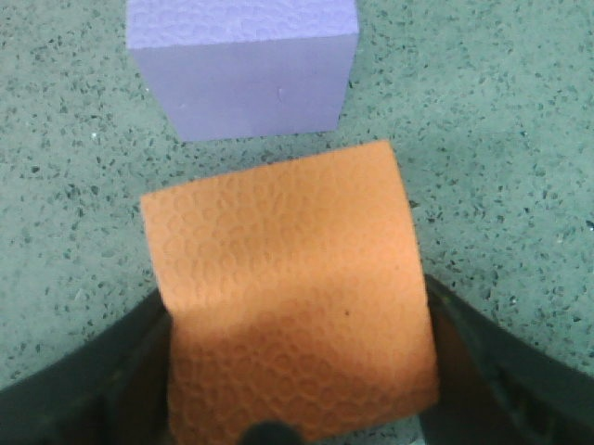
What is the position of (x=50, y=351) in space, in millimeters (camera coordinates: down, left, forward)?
(50, 82, 152)

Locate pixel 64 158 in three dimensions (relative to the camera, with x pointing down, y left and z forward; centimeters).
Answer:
(-1.6, 8.7, 17.1)

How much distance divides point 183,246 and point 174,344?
0.065 ft

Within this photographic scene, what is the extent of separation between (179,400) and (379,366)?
40 millimetres

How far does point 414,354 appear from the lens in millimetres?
94

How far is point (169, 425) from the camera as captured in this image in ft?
0.296

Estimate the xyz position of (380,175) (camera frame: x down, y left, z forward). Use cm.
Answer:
(-0.6, -1.8, 10.2)

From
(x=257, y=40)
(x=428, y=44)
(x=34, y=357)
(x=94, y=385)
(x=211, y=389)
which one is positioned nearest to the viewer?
(x=94, y=385)

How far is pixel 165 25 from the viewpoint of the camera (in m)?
0.118

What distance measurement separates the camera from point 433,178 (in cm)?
16.9

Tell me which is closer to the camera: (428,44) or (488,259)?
(488,259)

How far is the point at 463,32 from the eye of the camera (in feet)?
0.613

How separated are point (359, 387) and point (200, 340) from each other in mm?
34

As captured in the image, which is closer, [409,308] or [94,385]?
[94,385]

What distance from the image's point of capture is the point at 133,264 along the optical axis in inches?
6.31

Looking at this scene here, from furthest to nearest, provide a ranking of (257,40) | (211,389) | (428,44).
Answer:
(428,44) > (257,40) > (211,389)

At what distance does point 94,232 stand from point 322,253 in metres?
0.103

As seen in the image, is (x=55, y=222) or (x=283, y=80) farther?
(x=55, y=222)

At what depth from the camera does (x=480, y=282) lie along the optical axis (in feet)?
0.520

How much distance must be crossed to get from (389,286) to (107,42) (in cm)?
15.6

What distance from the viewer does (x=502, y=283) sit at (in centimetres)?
15.9

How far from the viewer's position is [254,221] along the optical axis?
0.097 m

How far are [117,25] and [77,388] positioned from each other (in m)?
0.162
